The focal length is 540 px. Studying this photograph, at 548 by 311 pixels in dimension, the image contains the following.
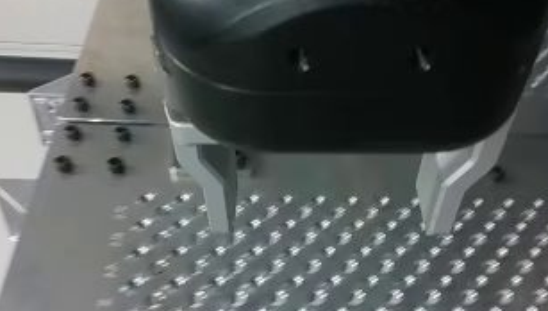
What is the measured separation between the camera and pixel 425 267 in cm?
29.4

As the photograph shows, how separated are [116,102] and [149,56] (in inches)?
2.54

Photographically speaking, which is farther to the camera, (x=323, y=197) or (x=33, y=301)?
(x=323, y=197)

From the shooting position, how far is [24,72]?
45.3 centimetres

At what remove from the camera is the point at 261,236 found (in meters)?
0.30

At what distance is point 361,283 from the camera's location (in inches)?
11.02

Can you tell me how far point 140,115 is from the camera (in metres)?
0.37

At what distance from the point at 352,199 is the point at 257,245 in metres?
0.07

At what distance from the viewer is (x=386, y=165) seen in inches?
13.95

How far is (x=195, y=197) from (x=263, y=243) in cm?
5.2

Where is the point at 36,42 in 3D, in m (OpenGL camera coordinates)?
(-0.201, 0.096, -0.476)

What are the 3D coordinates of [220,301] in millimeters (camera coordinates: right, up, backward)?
(-26, -72, -265)

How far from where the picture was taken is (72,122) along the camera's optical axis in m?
0.36

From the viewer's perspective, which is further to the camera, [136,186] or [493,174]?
[493,174]

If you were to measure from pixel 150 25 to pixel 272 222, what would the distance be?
23.6 cm

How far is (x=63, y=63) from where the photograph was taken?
46.2 cm

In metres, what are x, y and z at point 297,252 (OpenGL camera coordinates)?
(0.013, -0.053, -0.292)

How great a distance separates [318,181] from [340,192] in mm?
15

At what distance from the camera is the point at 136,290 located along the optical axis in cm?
26.6

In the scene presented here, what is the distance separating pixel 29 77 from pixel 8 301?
0.805 ft

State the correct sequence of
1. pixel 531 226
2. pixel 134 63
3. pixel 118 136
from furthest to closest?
pixel 134 63 > pixel 118 136 > pixel 531 226

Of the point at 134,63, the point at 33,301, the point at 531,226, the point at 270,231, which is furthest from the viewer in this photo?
the point at 134,63

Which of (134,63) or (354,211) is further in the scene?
(134,63)
